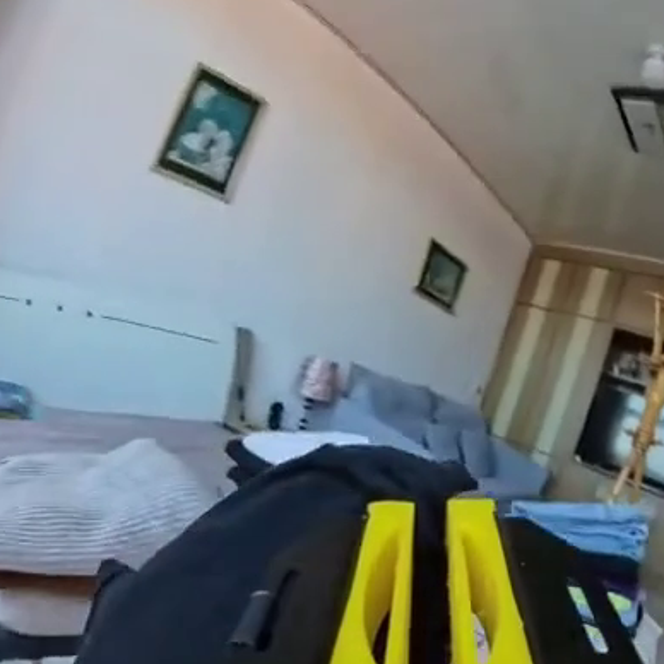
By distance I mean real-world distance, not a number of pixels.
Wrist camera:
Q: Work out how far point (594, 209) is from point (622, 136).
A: Approximately 125 cm
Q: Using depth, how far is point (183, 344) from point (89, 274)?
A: Approximately 71 cm
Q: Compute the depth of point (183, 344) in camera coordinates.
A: Approximately 297 cm
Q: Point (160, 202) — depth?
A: Approximately 283 cm
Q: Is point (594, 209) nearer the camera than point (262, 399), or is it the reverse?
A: Point (262, 399)
